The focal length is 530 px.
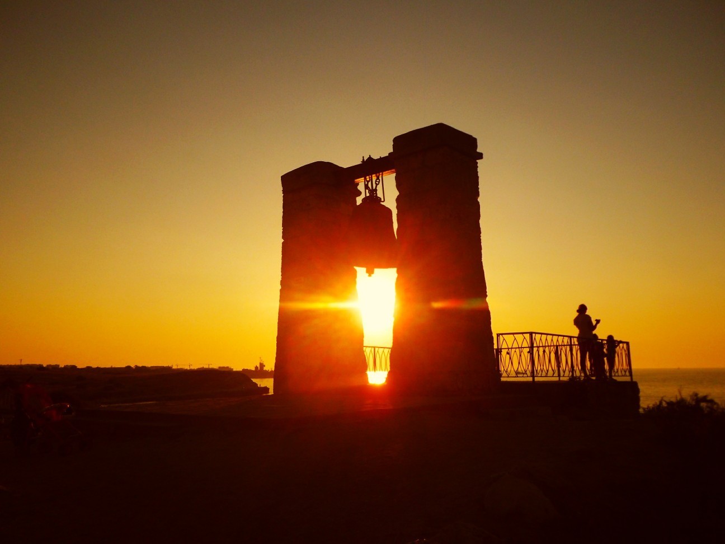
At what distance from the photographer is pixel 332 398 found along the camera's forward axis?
294 inches

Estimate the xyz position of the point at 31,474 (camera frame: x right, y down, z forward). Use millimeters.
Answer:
(-3640, 2231, 5852)

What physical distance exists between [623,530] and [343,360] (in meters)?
6.32

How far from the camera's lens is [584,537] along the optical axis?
3652mm

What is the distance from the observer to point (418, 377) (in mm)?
8055

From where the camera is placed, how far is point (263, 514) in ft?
13.2

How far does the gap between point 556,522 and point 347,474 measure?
1754 millimetres

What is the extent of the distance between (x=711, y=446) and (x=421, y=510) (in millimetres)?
3768

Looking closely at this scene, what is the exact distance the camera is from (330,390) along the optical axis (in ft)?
28.1

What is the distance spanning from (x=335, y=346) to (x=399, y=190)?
3.07m

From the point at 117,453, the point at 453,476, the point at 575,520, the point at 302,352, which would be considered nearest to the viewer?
the point at 575,520

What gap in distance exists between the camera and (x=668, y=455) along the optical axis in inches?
211

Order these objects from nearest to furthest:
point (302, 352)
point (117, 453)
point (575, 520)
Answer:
point (575, 520)
point (117, 453)
point (302, 352)

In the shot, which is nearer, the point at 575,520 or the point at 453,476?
the point at 575,520

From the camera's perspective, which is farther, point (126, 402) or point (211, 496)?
point (126, 402)

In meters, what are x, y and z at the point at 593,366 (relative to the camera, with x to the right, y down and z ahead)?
(4.79, 1.96, 11.02)

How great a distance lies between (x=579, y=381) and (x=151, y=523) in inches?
319

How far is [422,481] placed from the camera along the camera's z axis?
4430 millimetres

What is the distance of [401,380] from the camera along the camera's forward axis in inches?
323

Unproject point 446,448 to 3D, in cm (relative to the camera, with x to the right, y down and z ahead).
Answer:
(84, 176, 532)

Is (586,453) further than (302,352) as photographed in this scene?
No

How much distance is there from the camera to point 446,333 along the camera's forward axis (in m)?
7.91

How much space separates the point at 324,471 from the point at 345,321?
16.8 ft
